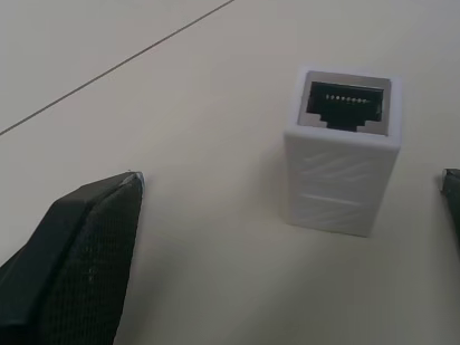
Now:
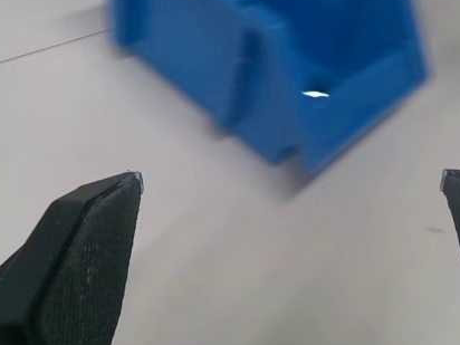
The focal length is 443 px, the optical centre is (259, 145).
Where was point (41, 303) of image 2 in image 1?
on the gripper
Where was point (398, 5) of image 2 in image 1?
out of view
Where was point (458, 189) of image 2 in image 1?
on the gripper
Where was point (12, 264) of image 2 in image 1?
on the gripper
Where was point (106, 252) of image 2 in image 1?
on the gripper
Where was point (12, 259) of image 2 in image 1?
on the gripper
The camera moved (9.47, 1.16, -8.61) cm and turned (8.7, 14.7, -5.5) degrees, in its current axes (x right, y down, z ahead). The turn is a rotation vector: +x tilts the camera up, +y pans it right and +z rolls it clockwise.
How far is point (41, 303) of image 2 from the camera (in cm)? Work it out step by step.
In image 1: it moves with the camera, so can't triangulate
Depth by eye ≈ 5.9 cm
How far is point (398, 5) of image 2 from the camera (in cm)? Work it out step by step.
In image 1: out of view, so can't triangulate
Depth by eye ≈ 26.4 cm
